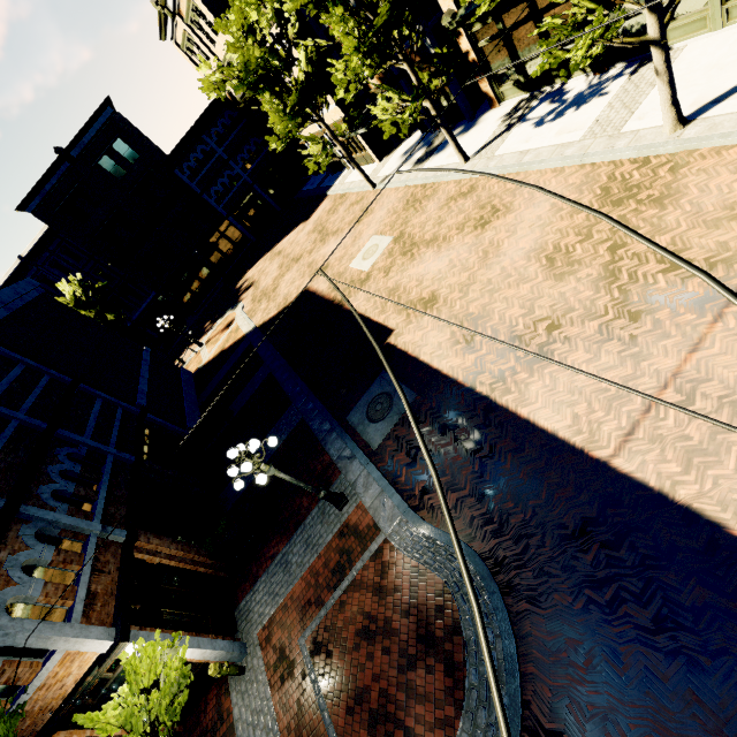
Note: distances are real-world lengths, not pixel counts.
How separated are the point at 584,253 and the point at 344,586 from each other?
1023 cm

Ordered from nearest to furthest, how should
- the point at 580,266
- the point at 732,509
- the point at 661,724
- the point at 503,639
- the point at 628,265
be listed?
1. the point at 661,724
2. the point at 732,509
3. the point at 503,639
4. the point at 628,265
5. the point at 580,266

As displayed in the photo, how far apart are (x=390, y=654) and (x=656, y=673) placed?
174 inches

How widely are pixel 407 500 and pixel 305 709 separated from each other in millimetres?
4784

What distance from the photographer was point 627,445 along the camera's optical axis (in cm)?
664

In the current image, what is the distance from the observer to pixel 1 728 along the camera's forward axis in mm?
4965

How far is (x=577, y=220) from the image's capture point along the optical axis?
10.3m

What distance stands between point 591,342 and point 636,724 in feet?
20.8

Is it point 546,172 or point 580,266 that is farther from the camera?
point 546,172

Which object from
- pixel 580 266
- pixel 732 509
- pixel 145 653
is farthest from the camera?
pixel 580 266

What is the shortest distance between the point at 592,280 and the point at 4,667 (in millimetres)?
14730

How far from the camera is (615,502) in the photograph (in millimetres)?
6309

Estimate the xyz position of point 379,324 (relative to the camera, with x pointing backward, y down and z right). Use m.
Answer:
(-14.13, -1.70, 0.42)

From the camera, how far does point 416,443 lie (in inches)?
387

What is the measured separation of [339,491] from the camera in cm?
1060

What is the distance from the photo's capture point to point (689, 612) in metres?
5.11

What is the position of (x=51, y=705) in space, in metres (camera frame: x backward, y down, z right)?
(-7.72, 7.06, -6.65)

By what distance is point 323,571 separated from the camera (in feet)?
31.1

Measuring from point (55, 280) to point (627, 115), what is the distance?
44.9 metres

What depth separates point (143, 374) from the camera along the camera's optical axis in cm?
2083

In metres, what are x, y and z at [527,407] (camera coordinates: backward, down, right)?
(-8.28, 0.87, 3.58)

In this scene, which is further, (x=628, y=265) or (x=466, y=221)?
(x=466, y=221)

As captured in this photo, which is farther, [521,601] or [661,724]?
[521,601]
